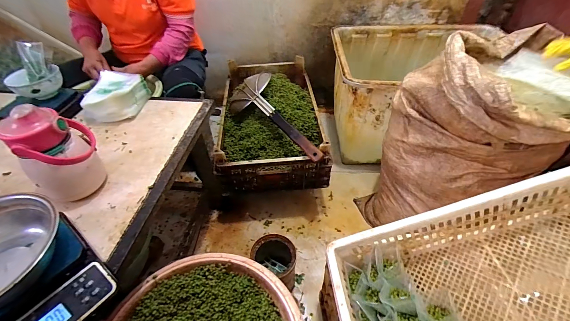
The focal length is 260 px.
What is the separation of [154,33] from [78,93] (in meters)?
0.44

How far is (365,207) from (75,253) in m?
0.89

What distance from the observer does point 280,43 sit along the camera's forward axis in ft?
4.33

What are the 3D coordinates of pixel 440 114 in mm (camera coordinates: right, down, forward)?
(375, -112, 635)

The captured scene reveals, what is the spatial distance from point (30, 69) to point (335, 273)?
3.099 ft

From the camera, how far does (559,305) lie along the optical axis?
1.578ft

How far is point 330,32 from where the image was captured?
1.24 m

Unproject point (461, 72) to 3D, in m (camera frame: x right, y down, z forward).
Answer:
(0.367, -0.183, 0.547)

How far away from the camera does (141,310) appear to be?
0.52 meters

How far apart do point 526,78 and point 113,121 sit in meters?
0.98

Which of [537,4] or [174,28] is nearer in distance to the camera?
[174,28]

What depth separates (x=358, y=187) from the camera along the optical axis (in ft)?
3.63

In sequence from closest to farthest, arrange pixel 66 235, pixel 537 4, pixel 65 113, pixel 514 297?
pixel 66 235, pixel 514 297, pixel 65 113, pixel 537 4

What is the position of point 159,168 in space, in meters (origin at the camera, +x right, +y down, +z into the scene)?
(-0.285, 0.019, 0.597)

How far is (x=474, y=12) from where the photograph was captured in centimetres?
117.0

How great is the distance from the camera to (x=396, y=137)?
79.1cm

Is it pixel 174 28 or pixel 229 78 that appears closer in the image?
pixel 174 28

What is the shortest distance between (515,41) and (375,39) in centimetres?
63.2

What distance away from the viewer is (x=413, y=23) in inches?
48.08

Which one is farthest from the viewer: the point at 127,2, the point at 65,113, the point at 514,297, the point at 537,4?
the point at 537,4

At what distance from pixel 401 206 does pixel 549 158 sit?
376 mm

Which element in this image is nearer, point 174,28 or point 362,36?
point 174,28

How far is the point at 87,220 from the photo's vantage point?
19.56 inches
